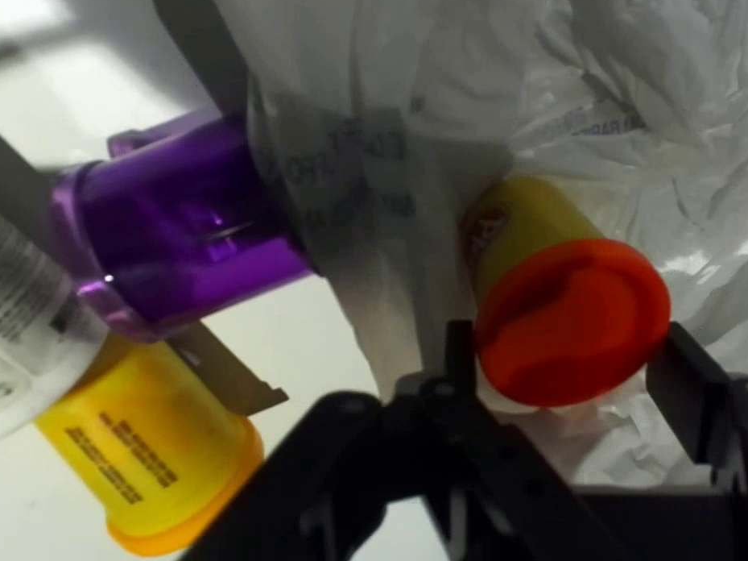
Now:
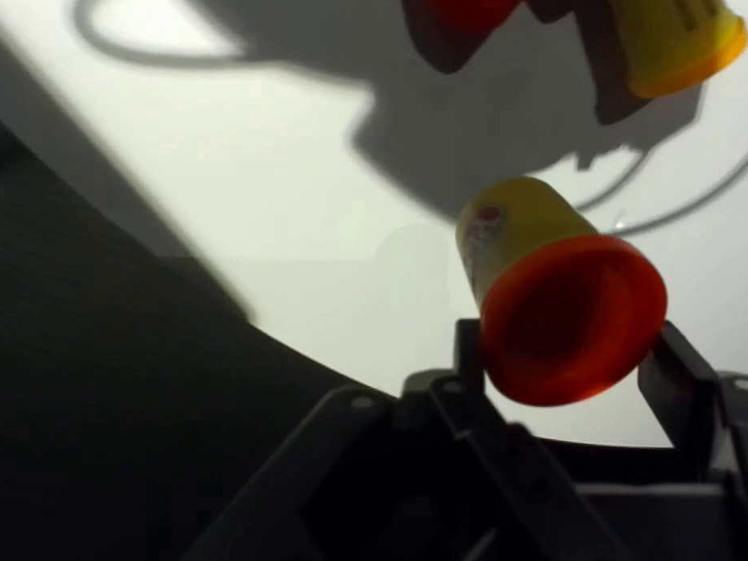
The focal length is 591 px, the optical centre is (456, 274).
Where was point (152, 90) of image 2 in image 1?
out of view
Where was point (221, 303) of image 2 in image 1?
out of view
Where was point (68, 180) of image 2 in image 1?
out of view
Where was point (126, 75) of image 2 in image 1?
out of view
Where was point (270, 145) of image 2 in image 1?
out of view
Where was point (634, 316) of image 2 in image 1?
moved
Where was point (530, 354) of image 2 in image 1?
moved
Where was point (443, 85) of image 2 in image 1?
out of view
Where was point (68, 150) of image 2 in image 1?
out of view
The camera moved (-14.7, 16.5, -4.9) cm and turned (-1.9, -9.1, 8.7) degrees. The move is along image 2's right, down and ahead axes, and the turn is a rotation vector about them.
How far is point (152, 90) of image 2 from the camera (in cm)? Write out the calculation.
In image 1: out of view, so can't triangulate
Depth by eye ≈ 25.4 cm
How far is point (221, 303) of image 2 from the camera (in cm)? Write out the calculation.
In image 1: out of view, so can't triangulate
Depth by eye ≈ 32.5 cm
